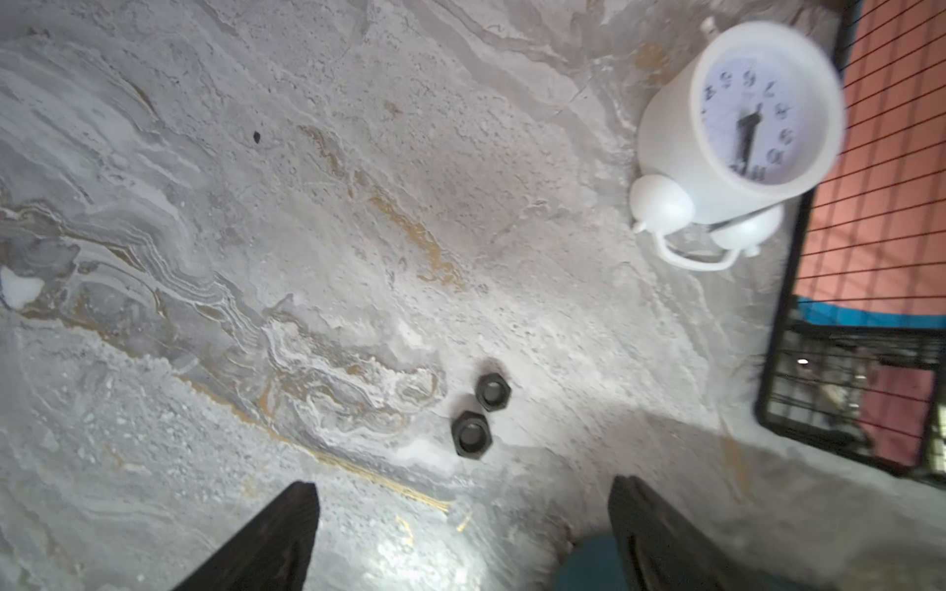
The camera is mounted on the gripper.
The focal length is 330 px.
If objects in the photo were listed from top to bottom, which of the nut at x=471, y=427 or the white alarm clock would come later? the nut
If you pull the white alarm clock toward the centre of the photo, on which side of it are you, left or right? left
In the sentence 'the nut at x=471, y=427 is ___ than the white alarm clock', which word makes the sentence false, bigger or smaller? bigger
Pulling the white alarm clock toward the side edge of the photo it's farthest from: right or left? left
